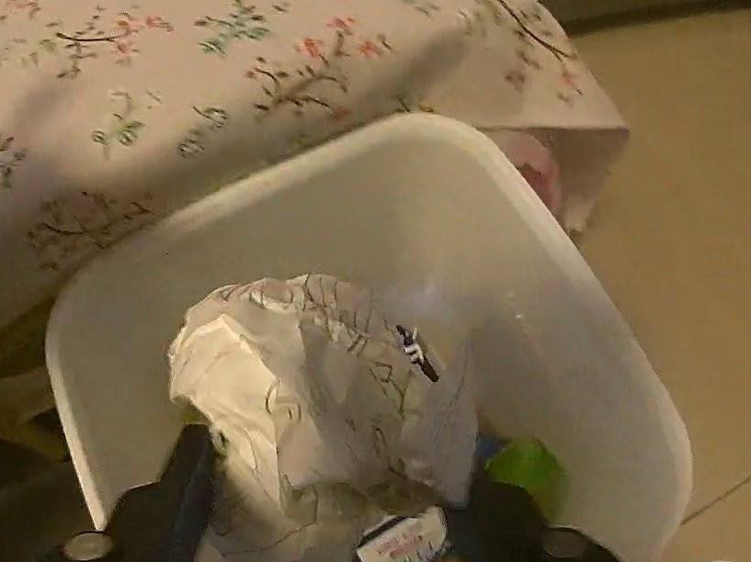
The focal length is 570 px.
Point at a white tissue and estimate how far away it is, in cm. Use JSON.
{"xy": [335, 433], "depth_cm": 9.9}
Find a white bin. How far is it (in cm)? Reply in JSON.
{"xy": [416, 201], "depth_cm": 29.3}
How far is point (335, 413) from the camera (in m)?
0.102
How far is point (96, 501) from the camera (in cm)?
20.1
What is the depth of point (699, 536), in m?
0.388
